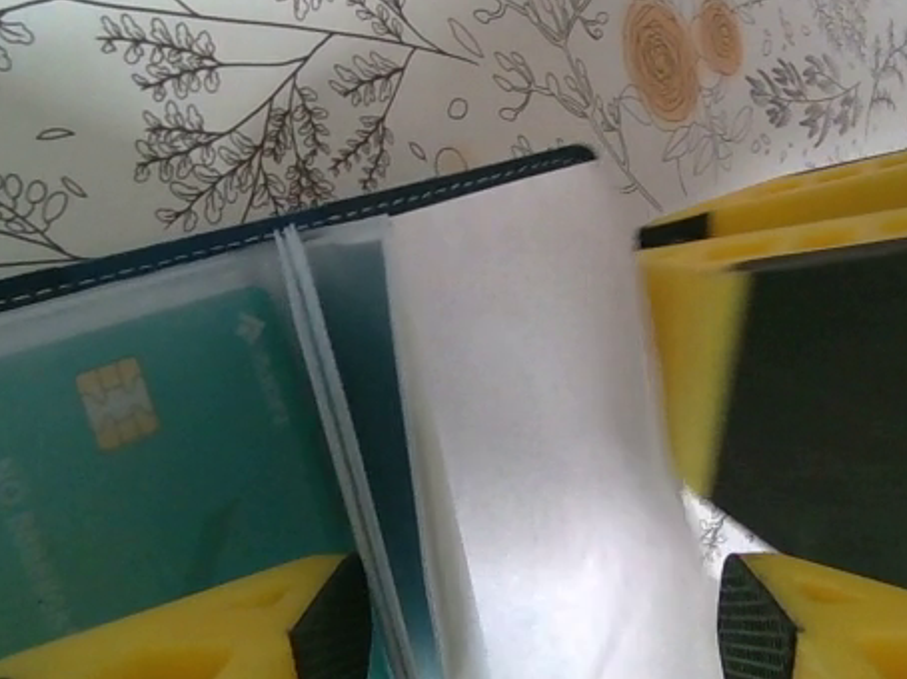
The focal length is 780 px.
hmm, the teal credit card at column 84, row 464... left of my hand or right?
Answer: Left.
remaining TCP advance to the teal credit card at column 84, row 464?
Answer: 0.013 m.
